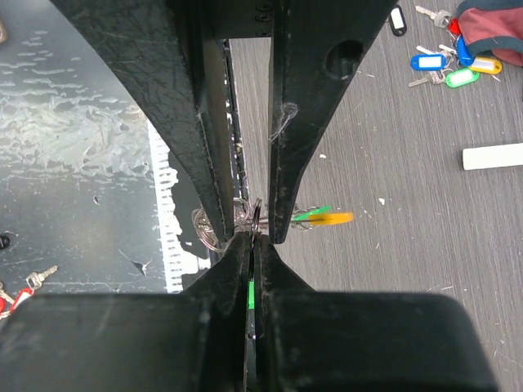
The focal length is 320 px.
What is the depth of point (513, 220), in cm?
44.7
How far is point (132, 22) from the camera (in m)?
0.058
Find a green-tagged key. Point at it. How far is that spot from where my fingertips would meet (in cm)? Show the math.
Where the fingertips would meet: at (252, 238), depth ≈ 14.9 cm
Green-tagged key: at (463, 77), depth ≈ 45.4 cm
Forward = object depth - fingertip depth = 45.4 - 14.9 = 30.5 cm
Right of the fingertips ≈ 29.8 cm
Down from the fingertips ≈ -19.3 cm
Total distance = sqrt(forward^2 + right^2 + down^2) = sqrt(30.5^2 + 29.8^2 + (-19.3)^2) = 46.8 cm
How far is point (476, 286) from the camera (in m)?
0.448
